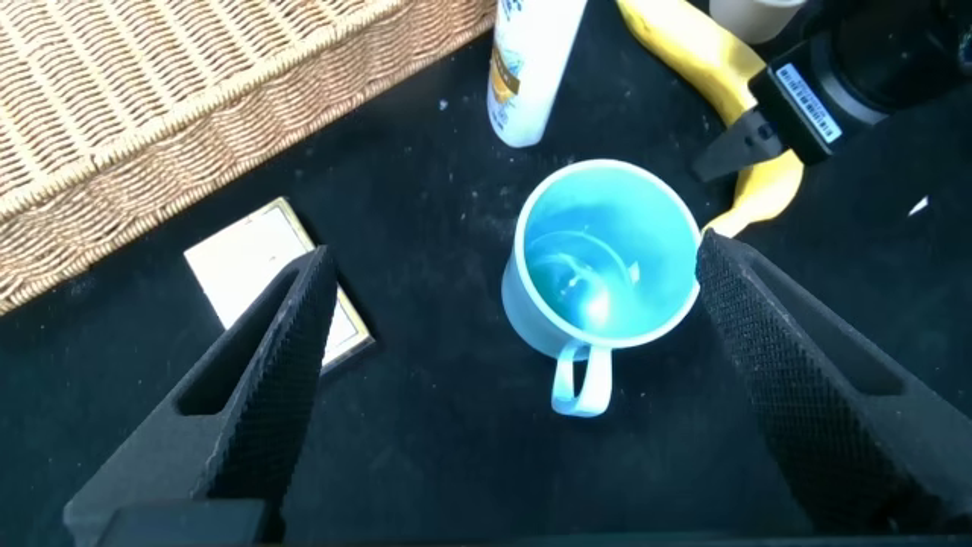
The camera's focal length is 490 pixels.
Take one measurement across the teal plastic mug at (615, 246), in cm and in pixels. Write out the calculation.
Actual size ≈ 9.7 cm
Edge pixels: (531, 345), (667, 186)
Size in the image = √((667 - 531)² + (345 - 186)²) = 209 px
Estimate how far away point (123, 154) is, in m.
0.230
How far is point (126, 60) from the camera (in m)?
0.310
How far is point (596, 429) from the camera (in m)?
0.265
